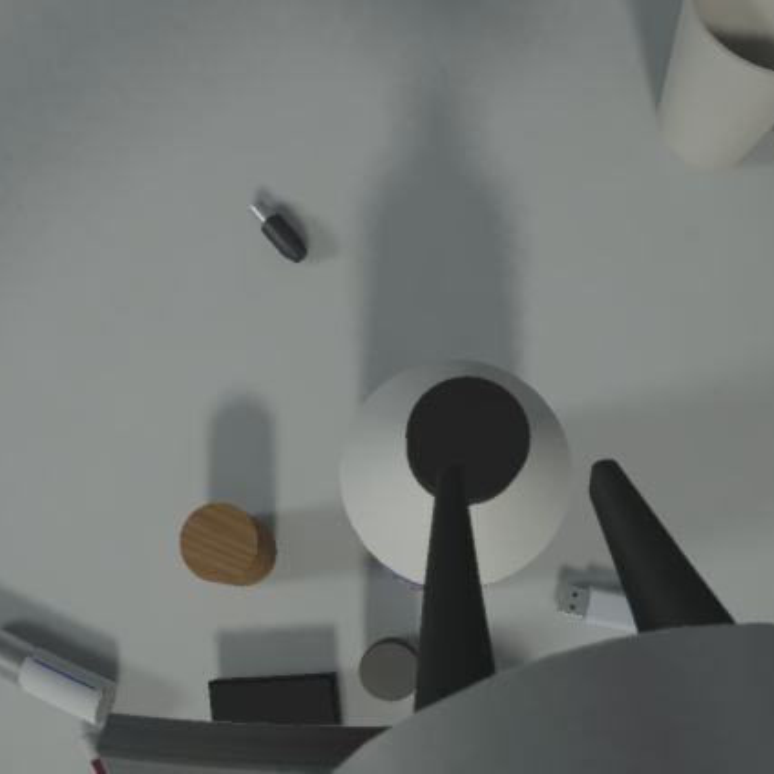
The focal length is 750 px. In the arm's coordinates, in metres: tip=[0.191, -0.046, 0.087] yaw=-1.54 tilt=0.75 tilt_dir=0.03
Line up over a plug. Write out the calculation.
Plug: pixel (597, 606)
Going straight down, the gripper lands at: (485, 527)
Offset right in the picture ≈ 0.058 m
Offset up in the picture ≈ -0.025 m
Picture right, in the arm's axes = (cos(yaw), sin(yaw)) = (cos(-1.54), sin(-1.54)) = (0.031, -1.000)
Picture up, in the arm's axes = (-sin(yaw), cos(yaw)) = (1.000, 0.031)
Move = offset right × picture right + offset up × picture up = 0.058 × (0.031, -1.000) + (-0.025) × (1.000, 0.031) = (-0.023, -0.059) m
Target = tip + move = (0.191, -0.046) + (-0.023, -0.059) = (0.168, -0.105) m
Distance to move = √((-0.023)² + (-0.059)²) = 0.063 m
Lined up before the move (within 0.02 m)? 0.063 ≥ 0.02, so no
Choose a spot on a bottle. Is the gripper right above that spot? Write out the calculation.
Bottle: pixel (470, 440)
Going straight down, the gripper lands at: (485, 527)
Offset right in the picture ≈ -0.005 m
Offset up in the picture ≈ 0.018 m
Picture right, in the arm's axes = (cos(yaw), sin(yaw)) = (cos(-1.54), sin(-1.54)) = (0.031, -1.000)
Picture up, in the arm's axes = (-sin(yaw), cos(yaw)) = (1.000, 0.031)
Move = offset right × picture right + offset up × picture up = -0.005 × (0.031, -1.000) + 0.018 × (1.000, 0.031) = (0.018, 0.006) m
Target = tip + move = (0.191, -0.046) + (0.018, 0.006) = (0.209, -0.040) m
Distance to move = √(0.018² + 0.006²) = 0.019 m
Lined up (within 0.02 m)? 0.019 < 0.02, so yes
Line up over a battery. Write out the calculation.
Battery: pixel (41, 672)
Going straight down, the gripper lands at: (485, 527)
Offset right in the picture ≈ -0.177 m
Offset up in the picture ≈ -0.056 m
Picture right, in the arm's axes = (cos(yaw), sin(yaw)) = (cos(-1.54), sin(-1.54)) = (0.031, -1.000)
Picture up, in the arm's axes = (-sin(yaw), cos(yaw)) = (1.000, 0.031)
Move = offset right × picture right + offset up × picture up = -0.177 × (0.031, -1.000) + (-0.056) × (1.000, 0.031) = (-0.061, 0.175) m
Target = tip + move = (0.191, -0.046) + (-0.061, 0.175) = (0.130, 0.129) m
Distance to move = √((-0.061)² + 0.175²) = 0.185 m
Lined up before the move (within 0.02 m)? 0.185 ≥ 0.02, so no
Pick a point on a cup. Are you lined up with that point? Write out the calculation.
Cup: pixel (727, 88)
Going straight down, the gripper lands at: (485, 527)
Offset right in the picture ≈ 0.130 m
Offset up in the picture ≈ 0.191 m
Picture right, in the arm's axes = (cos(yaw), sin(yaw)) = (cos(-1.54), sin(-1.54)) = (0.031, -1.000)
Picture up, in the arm's axes = (-sin(yaw), cos(yaw)) = (1.000, 0.031)
Move = offset right × picture right + offset up × picture up = 0.130 × (0.031, -1.000) + 0.191 × (1.000, 0.031) = (0.195, -0.124) m
Target = tip + move = (0.191, -0.046) + (0.195, -0.124) = (0.386, -0.170) m
Distance to move = √(0.195² + (-0.124)²) = 0.231 m
Lined up (within 0.02 m)? 0.231 ≥ 0.02, so no
